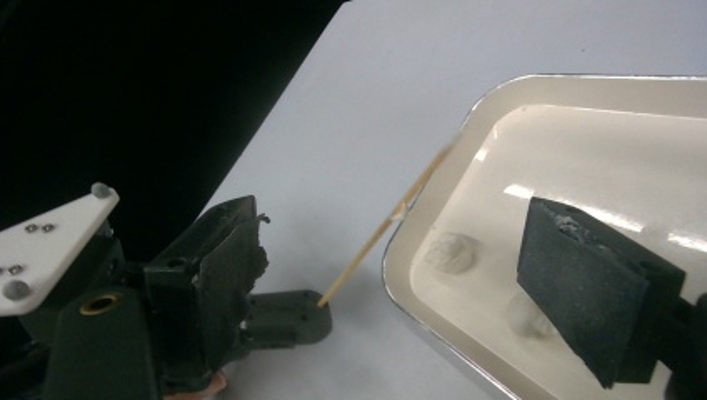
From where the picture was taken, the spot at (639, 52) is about 19.0 cm away.
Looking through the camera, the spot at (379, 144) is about 29.7 cm away.
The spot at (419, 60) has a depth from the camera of 31.6 cm.
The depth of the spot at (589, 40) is 21.4 cm.
